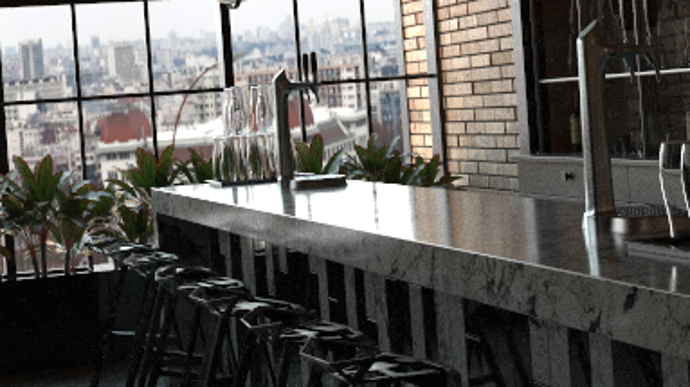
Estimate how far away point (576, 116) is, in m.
7.842
